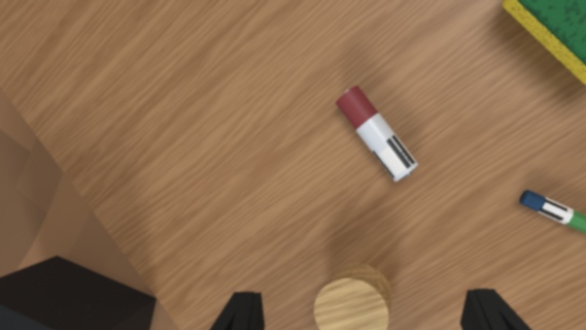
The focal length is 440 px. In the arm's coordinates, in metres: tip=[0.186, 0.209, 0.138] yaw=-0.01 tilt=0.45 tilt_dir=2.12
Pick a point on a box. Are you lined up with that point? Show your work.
Box: at (69, 319)
Spot straight below the gripper: (400, 206)
Gap right in the picture ~ -0.170 m
Gap up in the picture ~ -0.059 m
Picture right, in the arm's axes = (cos(yaw), sin(yaw)) = (cos(-0.01), sin(-0.01)) = (1.000, -0.010)
Picture up, in the arm's axes = (-sin(yaw), cos(yaw)) = (0.010, 1.000)
Move = gap right * picture right + gap up * picture up = -0.170 * (1.000, -0.010) + (-0.059) * (0.010, 1.000) = (-0.171, -0.057) m
Goal = tip + move = (0.186, 0.209) + (-0.171, -0.057) = (0.015, 0.152) m
Length of the move = sqrt((-0.171)**2 + (-0.057)**2) = 0.180 m
Lined up (within 0.02 m)? 0.180 >= 0.02, so no
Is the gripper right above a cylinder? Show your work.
Cylinder: at (354, 306)
Spot straight below the gripper: (400, 206)
Gap right in the picture ~ -0.021 m
Gap up in the picture ~ -0.047 m
Picture right, in the arm's axes = (cos(yaw), sin(yaw)) = (cos(-0.01), sin(-0.01)) = (1.000, -0.010)
Picture up, in the arm's axes = (-sin(yaw), cos(yaw)) = (0.010, 1.000)
Move = gap right * picture right + gap up * picture up = -0.021 * (1.000, -0.010) + (-0.047) * (0.010, 1.000) = (-0.021, -0.047) m
Goal = tip + move = (0.186, 0.209) + (-0.021, -0.047) = (0.165, 0.162) m
Length of the move = sqrt((-0.021)**2 + (-0.047)**2) = 0.051 m
Lined up (within 0.02 m)? 0.051 >= 0.02, so no
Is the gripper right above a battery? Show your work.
Battery: at (376, 133)
Spot straight below the gripper: (400, 206)
Gap right in the picture ~ -0.011 m
Gap up in the picture ~ 0.039 m
Picture right, in the arm's axes = (cos(yaw), sin(yaw)) = (cos(-0.01), sin(-0.01)) = (1.000, -0.010)
Picture up, in the arm's axes = (-sin(yaw), cos(yaw)) = (0.010, 1.000)
Move = gap right * picture right + gap up * picture up = -0.011 * (1.000, -0.010) + 0.039 * (0.010, 1.000) = (-0.011, 0.039) m
Goal = tip + move = (0.186, 0.209) + (-0.011, 0.039) = (0.175, 0.248) m
Length of the move = sqrt((-0.011)**2 + 0.039**2) = 0.041 m
Lined up (within 0.02 m)? 0.041 >= 0.02, so no
